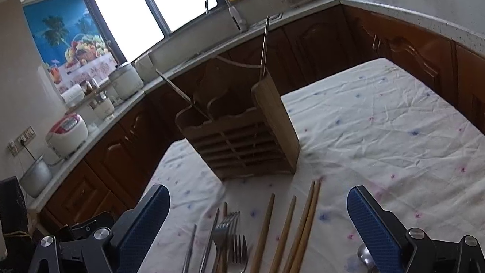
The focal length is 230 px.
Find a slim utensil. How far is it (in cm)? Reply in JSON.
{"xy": [188, 256], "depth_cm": 26.2}
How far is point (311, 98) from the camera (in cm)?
46.8
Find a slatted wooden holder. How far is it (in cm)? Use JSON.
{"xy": [249, 136], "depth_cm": 30.1}
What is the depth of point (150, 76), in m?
1.964
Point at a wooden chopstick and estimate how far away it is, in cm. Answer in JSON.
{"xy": [255, 268], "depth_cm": 21.0}
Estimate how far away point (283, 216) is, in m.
0.260
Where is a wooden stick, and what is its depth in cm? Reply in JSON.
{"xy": [275, 265], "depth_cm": 20.4}
